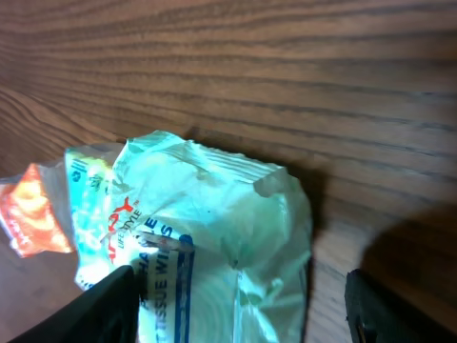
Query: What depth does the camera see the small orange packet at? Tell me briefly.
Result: Looks like 0.166 metres.
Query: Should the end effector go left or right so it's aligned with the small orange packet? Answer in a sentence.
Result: Pretty sure it's left.
